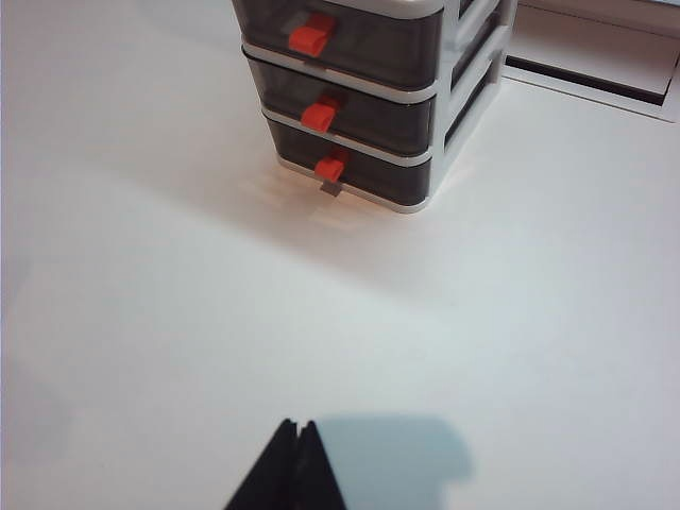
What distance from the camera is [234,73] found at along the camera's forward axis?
0.454 metres

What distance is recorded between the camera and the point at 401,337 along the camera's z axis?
29.6 centimetres

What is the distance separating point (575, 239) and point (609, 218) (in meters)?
0.031

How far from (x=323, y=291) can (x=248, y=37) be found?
0.164m

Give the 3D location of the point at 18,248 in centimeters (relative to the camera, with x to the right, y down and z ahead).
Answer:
(-24.5, -0.4, 36.2)

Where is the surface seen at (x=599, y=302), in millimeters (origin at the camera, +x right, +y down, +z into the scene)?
(155, 30, 297)

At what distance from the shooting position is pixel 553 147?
1.212ft

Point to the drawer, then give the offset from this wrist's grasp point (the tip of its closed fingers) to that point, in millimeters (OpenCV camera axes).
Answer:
(361, 96), offset (18, -129, 186)

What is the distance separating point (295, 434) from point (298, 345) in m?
0.053

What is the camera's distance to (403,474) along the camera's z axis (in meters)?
0.255

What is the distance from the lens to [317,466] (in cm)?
8.4

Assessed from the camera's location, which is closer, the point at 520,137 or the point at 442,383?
the point at 442,383

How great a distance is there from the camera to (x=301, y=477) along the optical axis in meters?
0.082

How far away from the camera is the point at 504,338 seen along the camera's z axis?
11.43 inches

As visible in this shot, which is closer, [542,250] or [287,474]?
[287,474]

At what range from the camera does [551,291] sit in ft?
0.998

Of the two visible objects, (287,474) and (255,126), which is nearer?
(287,474)

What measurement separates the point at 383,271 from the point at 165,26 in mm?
378
